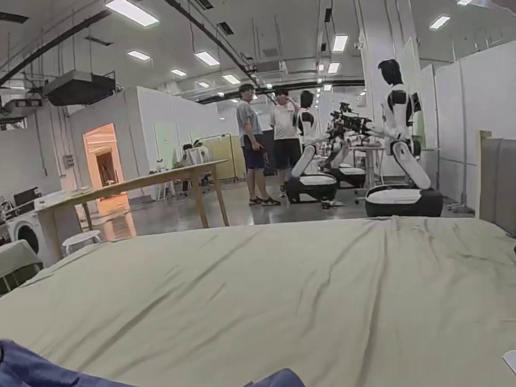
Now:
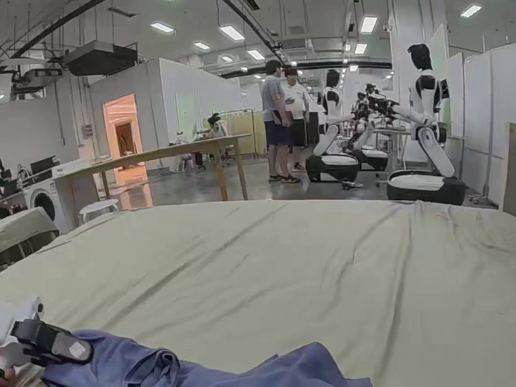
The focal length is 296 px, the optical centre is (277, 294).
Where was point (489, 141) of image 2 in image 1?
[463, 150]
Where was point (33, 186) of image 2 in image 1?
[16, 218]
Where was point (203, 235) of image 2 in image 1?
[181, 265]
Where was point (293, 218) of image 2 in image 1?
[270, 242]
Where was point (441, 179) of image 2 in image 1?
[418, 191]
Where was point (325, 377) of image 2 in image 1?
out of view
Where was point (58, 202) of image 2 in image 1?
[41, 234]
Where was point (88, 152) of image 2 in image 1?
[70, 182]
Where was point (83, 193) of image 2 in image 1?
[65, 225]
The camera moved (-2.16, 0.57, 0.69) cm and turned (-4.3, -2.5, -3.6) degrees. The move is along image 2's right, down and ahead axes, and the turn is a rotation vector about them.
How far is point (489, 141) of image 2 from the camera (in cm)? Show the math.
In image 1: (463, 150)
Lens distortion: too large to triangulate
Depth by eye ≈ 243.8 cm
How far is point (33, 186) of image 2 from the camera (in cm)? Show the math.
In image 1: (16, 218)
Lens distortion: too large to triangulate
Depth by eye ≈ 218.1 cm
